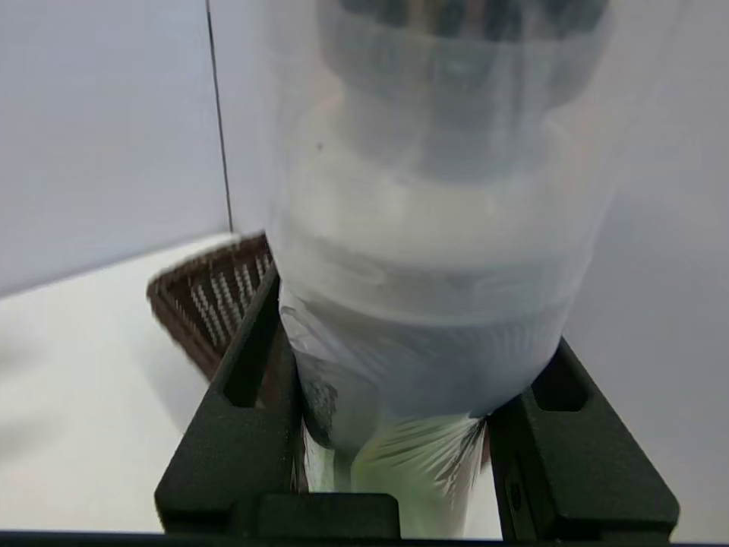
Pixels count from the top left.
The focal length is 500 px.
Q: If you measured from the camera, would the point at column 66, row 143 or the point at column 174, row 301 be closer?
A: point at column 174, row 301
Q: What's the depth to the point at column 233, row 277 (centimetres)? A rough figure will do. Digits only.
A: 47
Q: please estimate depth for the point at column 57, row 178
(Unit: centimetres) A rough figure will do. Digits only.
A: 55
